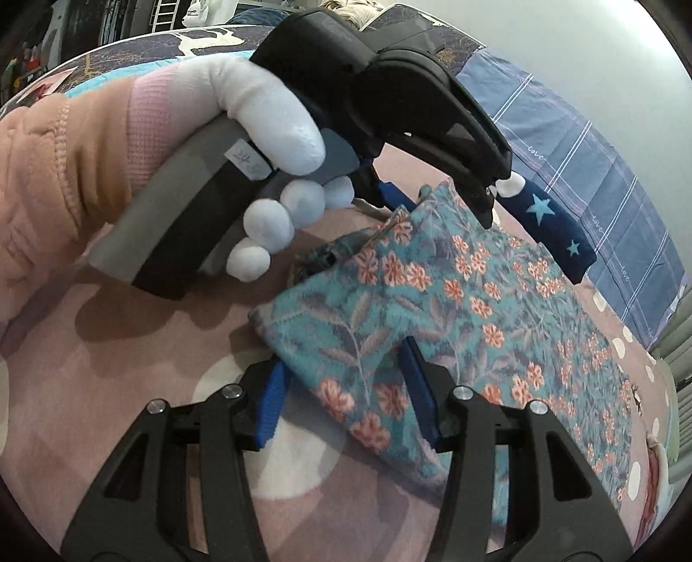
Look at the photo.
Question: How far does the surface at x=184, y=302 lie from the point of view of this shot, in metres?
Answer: From where the picture was taken, the surface at x=184, y=302 is about 0.106 metres away.

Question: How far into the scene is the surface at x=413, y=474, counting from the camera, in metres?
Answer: The surface at x=413, y=474 lies at roughly 0.086 metres from the camera.

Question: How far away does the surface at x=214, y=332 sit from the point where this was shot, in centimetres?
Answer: The surface at x=214, y=332 appears at a camera distance of 10.4 centimetres.

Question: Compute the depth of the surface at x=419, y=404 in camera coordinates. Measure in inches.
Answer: From where the picture was taken, the surface at x=419, y=404 is about 3.3 inches away.

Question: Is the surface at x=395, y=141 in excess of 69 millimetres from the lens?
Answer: yep

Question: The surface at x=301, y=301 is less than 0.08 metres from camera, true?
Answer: nope

